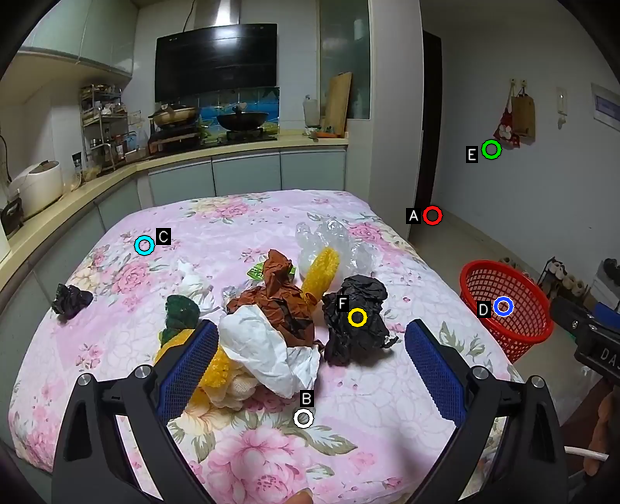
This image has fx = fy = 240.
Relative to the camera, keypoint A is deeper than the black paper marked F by 83.9 in.
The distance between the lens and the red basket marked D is 14.4 in.
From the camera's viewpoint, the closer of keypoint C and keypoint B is keypoint B.
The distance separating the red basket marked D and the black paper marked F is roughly 16.2 in.
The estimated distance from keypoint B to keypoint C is 16.3 in.
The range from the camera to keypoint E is 57.9 in.
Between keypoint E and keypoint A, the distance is 39.6 in.
